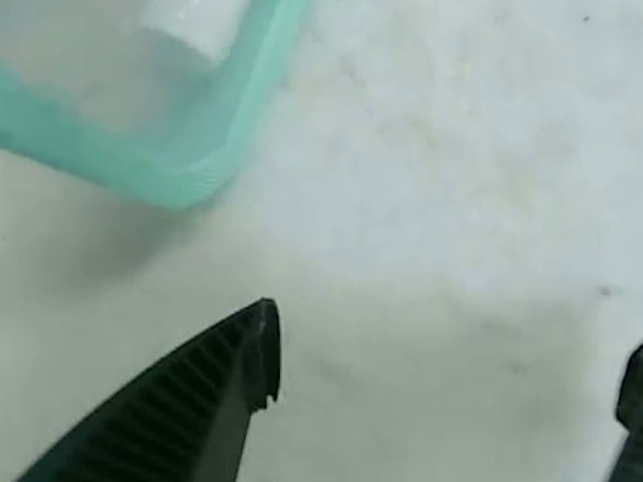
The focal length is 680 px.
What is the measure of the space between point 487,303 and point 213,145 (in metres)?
0.070

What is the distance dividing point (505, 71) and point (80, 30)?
109mm

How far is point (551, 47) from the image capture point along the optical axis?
15.2 centimetres

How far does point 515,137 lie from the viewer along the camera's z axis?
150 millimetres

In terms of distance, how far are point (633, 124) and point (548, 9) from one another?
3.2 cm

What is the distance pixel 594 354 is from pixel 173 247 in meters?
0.096

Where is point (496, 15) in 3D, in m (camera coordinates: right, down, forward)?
(0.040, -0.052, 0.156)

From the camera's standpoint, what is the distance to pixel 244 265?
159mm

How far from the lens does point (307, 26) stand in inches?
6.52

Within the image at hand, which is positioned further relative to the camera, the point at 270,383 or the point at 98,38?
the point at 98,38

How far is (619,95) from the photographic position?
0.147 metres

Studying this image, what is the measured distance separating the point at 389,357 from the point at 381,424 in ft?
0.045

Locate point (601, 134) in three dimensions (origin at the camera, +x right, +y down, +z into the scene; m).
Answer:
(0.060, -0.023, 0.147)

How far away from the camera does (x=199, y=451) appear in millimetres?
93

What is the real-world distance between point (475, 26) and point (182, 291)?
3.62 inches

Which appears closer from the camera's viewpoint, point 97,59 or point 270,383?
point 270,383

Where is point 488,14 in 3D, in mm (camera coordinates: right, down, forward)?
(39, -53, 157)

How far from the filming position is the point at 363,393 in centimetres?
14.7

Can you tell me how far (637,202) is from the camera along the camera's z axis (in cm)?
14.3

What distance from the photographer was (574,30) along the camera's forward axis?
152 mm
